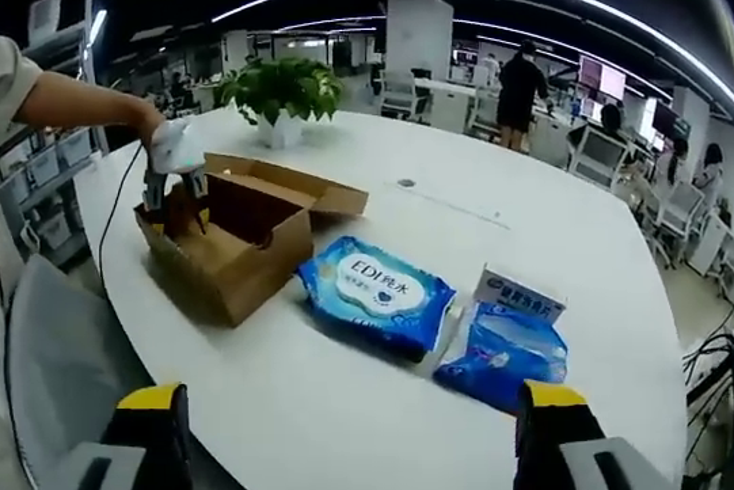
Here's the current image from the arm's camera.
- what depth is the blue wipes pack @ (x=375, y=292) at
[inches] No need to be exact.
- From the viewpoint of this photo, the blue wipes pack @ (x=375, y=292) is 13 in away.
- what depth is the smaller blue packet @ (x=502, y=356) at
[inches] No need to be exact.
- From the viewpoint of this photo, the smaller blue packet @ (x=502, y=356) is 9 in away.
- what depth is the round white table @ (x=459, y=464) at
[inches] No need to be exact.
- From the viewpoint of this photo, the round white table @ (x=459, y=464) is 8 in away.
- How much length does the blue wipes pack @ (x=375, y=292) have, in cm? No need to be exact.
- At full length, the blue wipes pack @ (x=375, y=292) measures close to 17 cm.
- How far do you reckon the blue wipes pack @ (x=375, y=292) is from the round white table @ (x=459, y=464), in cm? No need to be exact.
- The direct distance between the blue wipes pack @ (x=375, y=292) and the round white table @ (x=459, y=464) works out to 21 cm.
